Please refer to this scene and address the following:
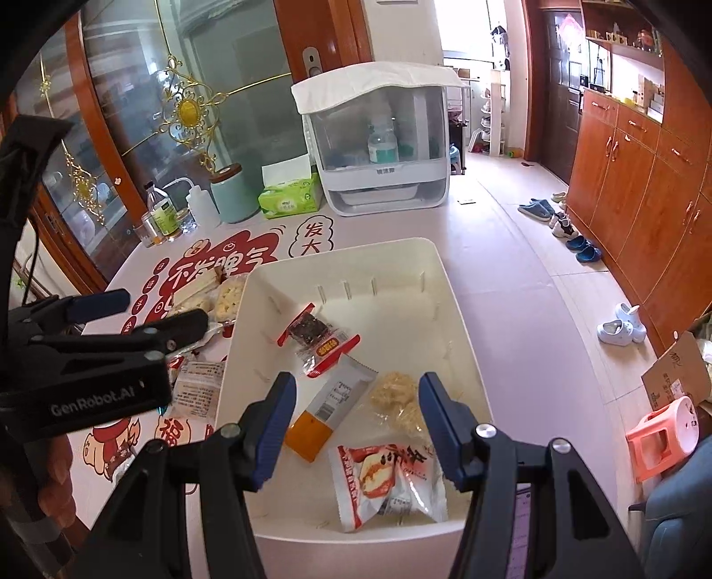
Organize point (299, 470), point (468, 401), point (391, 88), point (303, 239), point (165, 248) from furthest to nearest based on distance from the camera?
point (165, 248)
point (303, 239)
point (391, 88)
point (299, 470)
point (468, 401)

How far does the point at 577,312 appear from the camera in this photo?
3.520 ft

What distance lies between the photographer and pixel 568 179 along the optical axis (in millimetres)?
1838

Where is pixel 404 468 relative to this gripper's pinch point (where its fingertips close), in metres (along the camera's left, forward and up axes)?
(-0.038, 0.065, -0.097)

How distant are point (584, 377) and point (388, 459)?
278 millimetres

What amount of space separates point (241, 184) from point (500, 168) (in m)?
2.555

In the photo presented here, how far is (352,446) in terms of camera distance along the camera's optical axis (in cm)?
26.5

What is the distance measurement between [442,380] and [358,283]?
0.563ft

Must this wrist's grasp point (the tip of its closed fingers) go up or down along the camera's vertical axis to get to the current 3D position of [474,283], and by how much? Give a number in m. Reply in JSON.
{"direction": "up", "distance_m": 0.070}

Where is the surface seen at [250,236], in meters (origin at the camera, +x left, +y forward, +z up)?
(0.242, 0.571, 0.159)

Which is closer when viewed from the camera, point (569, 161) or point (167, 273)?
point (167, 273)

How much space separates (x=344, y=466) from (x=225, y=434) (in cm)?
18.6

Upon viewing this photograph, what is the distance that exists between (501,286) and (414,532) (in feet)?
1.134

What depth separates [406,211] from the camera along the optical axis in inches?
20.78

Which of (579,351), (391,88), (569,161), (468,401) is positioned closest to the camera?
(468,401)

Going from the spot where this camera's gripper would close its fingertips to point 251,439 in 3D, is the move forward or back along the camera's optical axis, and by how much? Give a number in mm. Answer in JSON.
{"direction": "back", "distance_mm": 54}

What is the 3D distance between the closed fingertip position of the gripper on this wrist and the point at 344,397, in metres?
0.167

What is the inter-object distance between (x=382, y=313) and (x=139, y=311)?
54.9 cm

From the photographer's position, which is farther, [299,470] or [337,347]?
[337,347]

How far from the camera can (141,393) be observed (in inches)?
2.76

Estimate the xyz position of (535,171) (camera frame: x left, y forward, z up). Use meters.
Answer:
(-1.820, 2.089, 1.377)

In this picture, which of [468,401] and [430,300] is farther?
[430,300]

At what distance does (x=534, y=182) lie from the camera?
1.939 metres

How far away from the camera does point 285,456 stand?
0.867 feet

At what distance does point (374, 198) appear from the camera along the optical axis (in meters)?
0.514

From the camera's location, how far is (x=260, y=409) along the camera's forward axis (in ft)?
0.302

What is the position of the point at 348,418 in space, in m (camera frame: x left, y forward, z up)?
(0.009, 0.286, -0.125)
